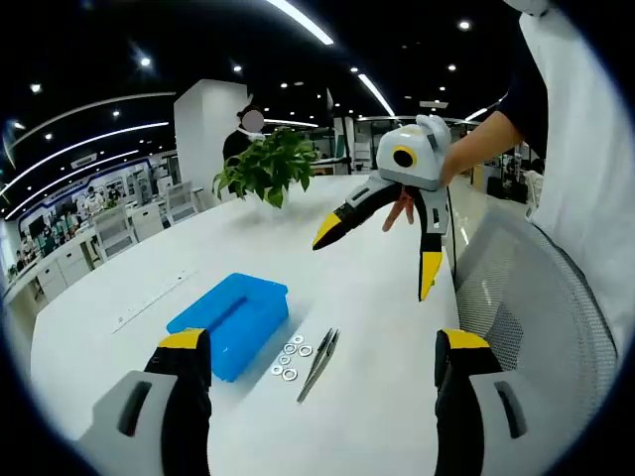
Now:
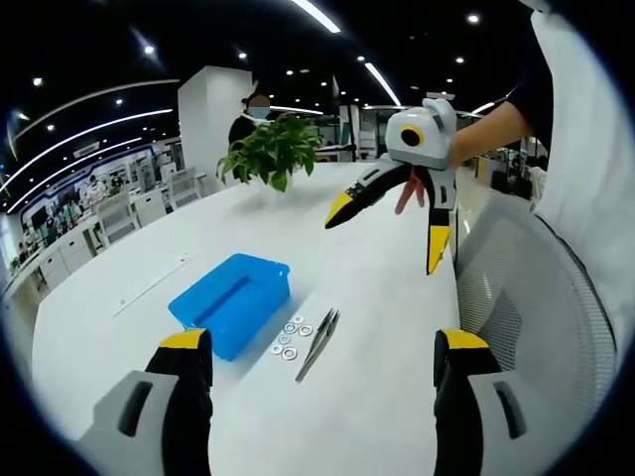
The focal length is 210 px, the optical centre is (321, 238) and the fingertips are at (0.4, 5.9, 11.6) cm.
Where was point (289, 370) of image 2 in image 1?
[290, 391]
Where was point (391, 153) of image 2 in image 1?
[382, 172]
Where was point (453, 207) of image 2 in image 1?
[447, 227]
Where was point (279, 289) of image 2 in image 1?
[277, 309]
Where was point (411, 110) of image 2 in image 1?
[404, 128]
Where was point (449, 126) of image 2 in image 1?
[443, 144]
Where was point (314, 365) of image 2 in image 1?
[315, 385]
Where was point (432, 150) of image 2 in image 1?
[424, 171]
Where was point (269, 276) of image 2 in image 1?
[267, 296]
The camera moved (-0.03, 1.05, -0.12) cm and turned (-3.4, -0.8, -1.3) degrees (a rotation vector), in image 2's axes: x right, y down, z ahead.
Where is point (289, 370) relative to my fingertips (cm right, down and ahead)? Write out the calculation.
Match in image 1: (290, 391)
Lens distortion: too large to triangulate
Estimated depth ≈ 20.5 cm
Right of the camera ≈ -3.8 cm
Down from the camera ≈ 15.1 cm
Offset = (right, down, depth) - fingertips = (-3.8, 15.1, 20.5) - (0.4, 5.9, 11.6) = (-4.2, 9.2, 8.9) cm
Between the fingers? no
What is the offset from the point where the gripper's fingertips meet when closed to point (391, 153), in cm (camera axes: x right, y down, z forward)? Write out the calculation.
Match in image 1: (382, 172)
Lens distortion: small
With the camera's turn undone = (382, 172) rotated by (3.4, 0.8, 1.3) degrees = (388, 159)
Shift in y = 159 - 153 = 6 px, too small to triangulate
Estimated depth ≈ 23.6 cm
Right of the camera ≈ 8.7 cm
Down from the camera ≈ -10.7 cm
Offset = (right, down, depth) - fingertips = (8.7, -10.7, 23.6) - (0.4, 5.9, 11.6) = (8.3, -16.6, 12.0) cm
Between the fingers? no
